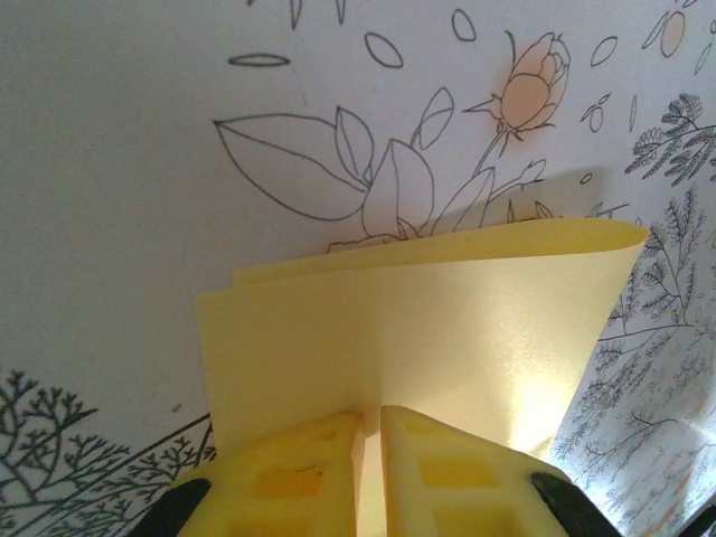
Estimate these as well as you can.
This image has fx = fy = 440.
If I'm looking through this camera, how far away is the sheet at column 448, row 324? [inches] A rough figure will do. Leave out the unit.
4

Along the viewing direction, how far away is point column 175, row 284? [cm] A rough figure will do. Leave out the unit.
6

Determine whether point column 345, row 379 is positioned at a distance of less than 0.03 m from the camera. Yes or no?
no

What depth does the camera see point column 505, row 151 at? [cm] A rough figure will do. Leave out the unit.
8

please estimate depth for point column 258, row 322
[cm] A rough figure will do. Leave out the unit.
7

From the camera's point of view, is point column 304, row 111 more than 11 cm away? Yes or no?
no

